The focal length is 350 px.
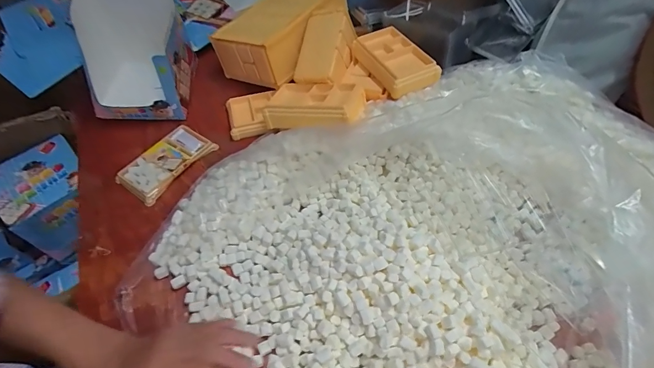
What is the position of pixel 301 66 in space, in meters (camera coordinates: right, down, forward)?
(-0.044, -0.207, 0.624)

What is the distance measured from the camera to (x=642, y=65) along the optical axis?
54.0cm

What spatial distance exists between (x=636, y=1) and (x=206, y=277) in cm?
69.7

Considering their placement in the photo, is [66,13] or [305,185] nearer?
[305,185]

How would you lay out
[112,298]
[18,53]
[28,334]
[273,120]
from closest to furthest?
[28,334]
[112,298]
[273,120]
[18,53]

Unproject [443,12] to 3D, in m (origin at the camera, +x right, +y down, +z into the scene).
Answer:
(0.204, -0.299, 0.617)

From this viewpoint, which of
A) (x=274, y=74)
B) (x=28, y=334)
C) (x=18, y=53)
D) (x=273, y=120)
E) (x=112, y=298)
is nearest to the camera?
(x=28, y=334)

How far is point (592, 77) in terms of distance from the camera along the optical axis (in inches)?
22.57

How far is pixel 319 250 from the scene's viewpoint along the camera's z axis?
42.9 centimetres

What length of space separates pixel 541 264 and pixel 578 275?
4.2 centimetres

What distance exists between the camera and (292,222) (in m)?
0.469

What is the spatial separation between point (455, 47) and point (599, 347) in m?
0.450

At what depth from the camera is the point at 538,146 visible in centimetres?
50.0

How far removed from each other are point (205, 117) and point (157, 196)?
0.186 metres

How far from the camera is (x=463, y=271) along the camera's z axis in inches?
15.63

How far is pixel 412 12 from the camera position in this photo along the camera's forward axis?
646 mm

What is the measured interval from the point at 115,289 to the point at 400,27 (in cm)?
61.0

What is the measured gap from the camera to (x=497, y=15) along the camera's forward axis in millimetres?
623

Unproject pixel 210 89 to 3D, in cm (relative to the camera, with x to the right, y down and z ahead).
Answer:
(-21.9, -17.6, 66.1)

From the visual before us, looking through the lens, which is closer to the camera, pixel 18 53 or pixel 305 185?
pixel 305 185

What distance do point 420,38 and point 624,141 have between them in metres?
0.363

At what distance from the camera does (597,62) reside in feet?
1.839

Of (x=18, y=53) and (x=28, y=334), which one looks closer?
(x=28, y=334)
